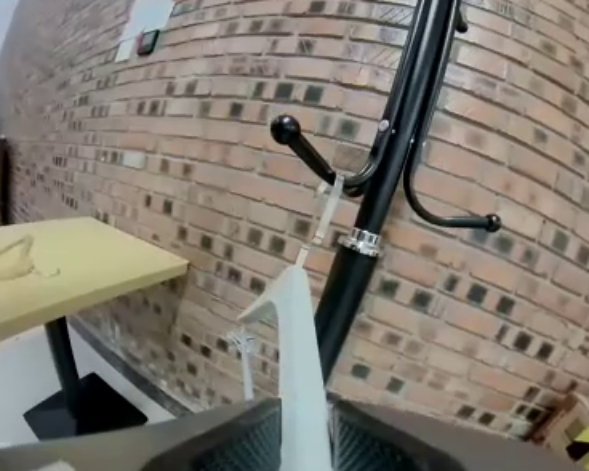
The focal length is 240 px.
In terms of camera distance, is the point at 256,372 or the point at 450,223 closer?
the point at 450,223

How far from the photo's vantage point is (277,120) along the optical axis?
169 mm

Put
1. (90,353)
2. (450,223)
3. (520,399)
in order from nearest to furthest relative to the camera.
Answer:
1. (450,223)
2. (520,399)
3. (90,353)

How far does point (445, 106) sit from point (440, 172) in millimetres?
140

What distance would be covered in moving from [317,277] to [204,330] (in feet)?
1.383

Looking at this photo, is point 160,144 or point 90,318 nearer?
point 160,144

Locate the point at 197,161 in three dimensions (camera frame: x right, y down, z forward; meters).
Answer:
(-0.264, -0.209, 0.655)

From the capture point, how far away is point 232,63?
0.596 metres

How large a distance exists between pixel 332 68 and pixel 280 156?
232mm

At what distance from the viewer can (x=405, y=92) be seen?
22.7 cm

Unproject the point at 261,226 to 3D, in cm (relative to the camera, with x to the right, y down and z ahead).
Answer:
(-8.0, -2.3, 60.1)

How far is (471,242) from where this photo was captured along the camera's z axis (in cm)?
43.5

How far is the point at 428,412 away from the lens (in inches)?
18.76

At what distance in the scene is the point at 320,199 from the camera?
543 millimetres

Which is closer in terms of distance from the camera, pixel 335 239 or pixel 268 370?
pixel 335 239

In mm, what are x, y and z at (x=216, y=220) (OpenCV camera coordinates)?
(-207, -44, 648)

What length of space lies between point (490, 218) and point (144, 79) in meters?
1.010

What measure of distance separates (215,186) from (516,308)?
30.88 inches

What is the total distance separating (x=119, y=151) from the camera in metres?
0.783

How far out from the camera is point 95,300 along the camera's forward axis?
41.0cm

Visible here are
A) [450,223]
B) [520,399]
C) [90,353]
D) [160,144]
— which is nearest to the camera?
[450,223]

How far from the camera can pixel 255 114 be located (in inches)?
23.00

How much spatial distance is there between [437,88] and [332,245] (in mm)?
371
